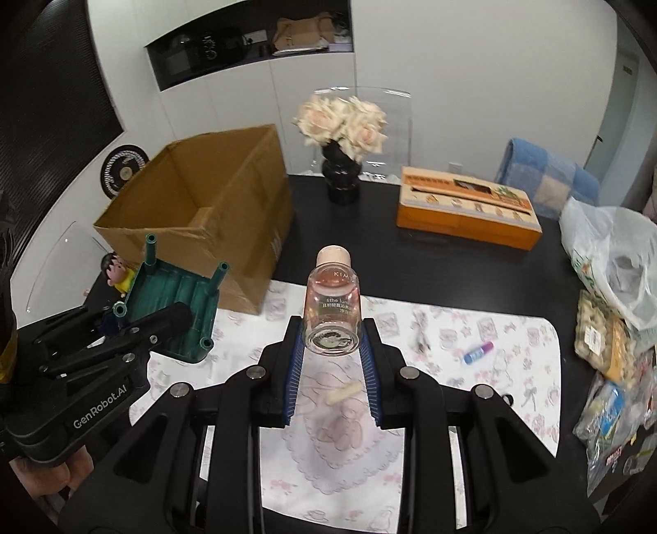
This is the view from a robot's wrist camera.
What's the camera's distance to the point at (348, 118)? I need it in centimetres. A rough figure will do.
40 centimetres.
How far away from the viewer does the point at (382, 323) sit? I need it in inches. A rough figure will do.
16 inches.
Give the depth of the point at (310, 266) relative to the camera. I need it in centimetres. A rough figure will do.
48 centimetres.
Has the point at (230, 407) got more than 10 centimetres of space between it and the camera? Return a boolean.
False
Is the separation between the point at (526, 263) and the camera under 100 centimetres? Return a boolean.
True
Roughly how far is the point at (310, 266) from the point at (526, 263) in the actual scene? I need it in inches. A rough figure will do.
19 inches.
